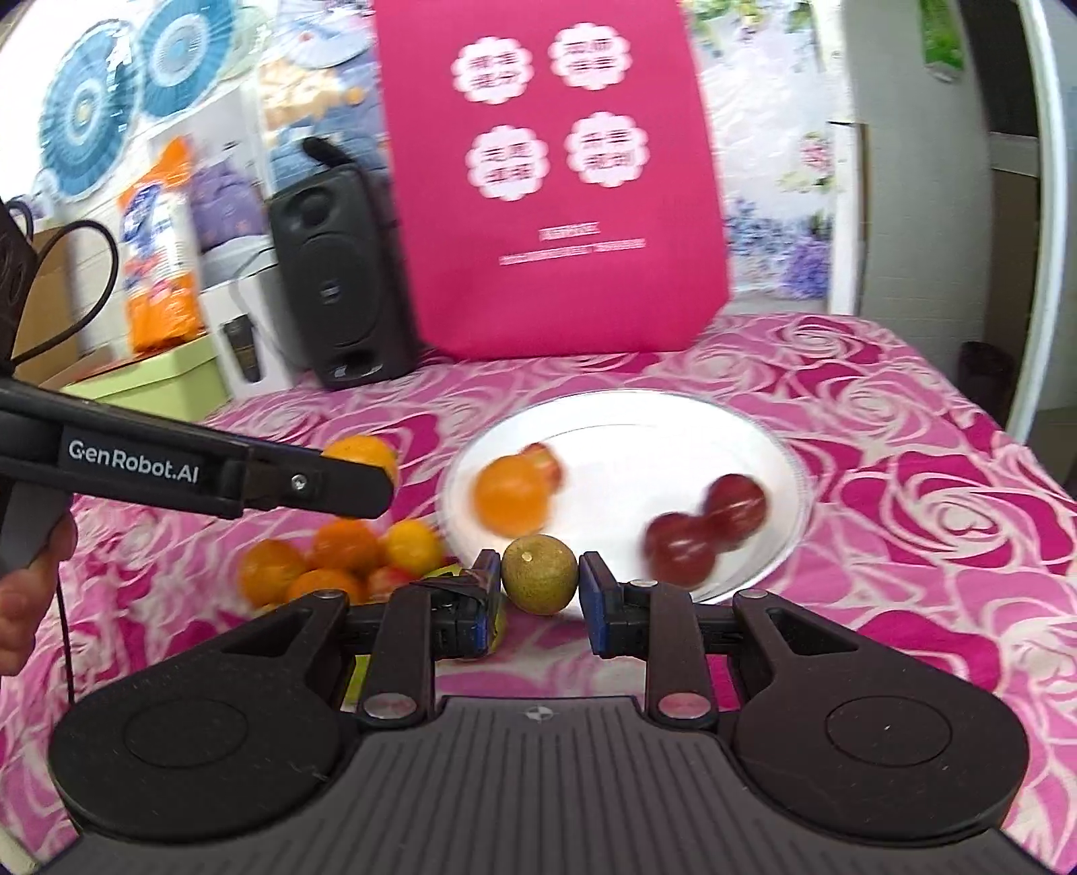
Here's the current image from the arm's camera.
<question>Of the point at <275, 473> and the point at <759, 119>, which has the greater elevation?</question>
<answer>The point at <759, 119>.</answer>
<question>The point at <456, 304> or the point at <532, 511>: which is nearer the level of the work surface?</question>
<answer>The point at <532, 511>.</answer>
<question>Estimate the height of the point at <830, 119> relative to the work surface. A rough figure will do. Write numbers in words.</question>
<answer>Twenty-three centimetres.</answer>
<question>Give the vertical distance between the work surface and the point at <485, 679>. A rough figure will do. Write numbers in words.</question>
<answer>Zero centimetres.</answer>
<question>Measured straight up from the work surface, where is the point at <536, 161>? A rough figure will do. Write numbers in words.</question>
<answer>Eighteen centimetres.</answer>
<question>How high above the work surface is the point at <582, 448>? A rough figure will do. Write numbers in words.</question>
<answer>Zero centimetres.</answer>
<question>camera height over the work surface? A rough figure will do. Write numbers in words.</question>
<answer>Eighteen centimetres.</answer>
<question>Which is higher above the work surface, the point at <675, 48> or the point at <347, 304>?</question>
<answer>The point at <675, 48>.</answer>
